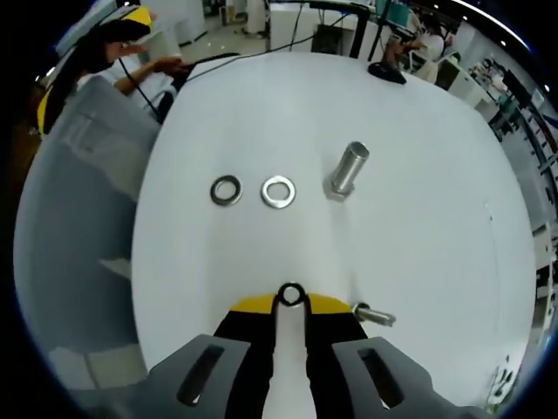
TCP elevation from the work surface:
2.9 centimeters
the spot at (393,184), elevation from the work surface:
0.0 centimeters
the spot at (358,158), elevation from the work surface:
6.3 centimeters
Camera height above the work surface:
16.8 centimeters
